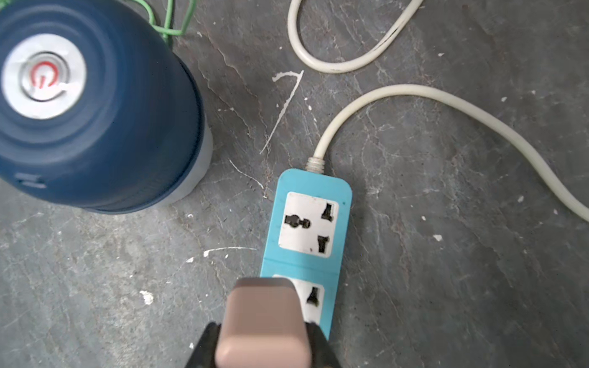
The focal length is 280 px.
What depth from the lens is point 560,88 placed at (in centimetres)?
23.8

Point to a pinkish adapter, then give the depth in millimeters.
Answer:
(259, 341), 70 millimeters

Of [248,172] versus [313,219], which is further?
[248,172]

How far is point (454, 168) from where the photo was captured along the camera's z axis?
225 mm

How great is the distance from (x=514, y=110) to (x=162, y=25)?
28.2 cm

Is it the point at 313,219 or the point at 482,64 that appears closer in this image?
the point at 313,219

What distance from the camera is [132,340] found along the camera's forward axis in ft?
0.627

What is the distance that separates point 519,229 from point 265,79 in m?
0.217

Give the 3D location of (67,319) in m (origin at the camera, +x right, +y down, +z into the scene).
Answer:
(-0.162, 0.090, 0.187)

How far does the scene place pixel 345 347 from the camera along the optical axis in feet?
0.677

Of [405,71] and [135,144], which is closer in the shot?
[135,144]

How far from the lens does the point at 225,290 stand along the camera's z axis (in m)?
0.201

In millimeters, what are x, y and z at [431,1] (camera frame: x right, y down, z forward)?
(109, -137, 233)

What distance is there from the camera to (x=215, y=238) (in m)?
0.203

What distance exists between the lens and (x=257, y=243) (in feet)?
0.674

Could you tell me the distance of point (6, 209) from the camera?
0.619ft

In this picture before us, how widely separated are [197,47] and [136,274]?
0.547ft

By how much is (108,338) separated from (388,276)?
0.205 m
